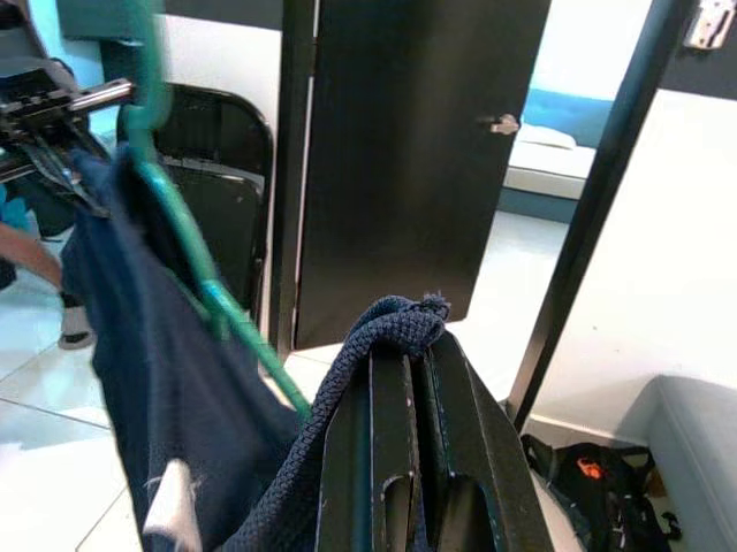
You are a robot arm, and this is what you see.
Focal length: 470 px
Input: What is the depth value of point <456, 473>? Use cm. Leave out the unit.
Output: 6.6
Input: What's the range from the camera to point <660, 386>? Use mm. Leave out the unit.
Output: 1158
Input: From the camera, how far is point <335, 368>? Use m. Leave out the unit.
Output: 0.085
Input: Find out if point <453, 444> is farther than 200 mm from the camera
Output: No.
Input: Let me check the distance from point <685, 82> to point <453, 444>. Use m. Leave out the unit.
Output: 1.127
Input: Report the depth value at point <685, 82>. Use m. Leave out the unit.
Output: 0.921
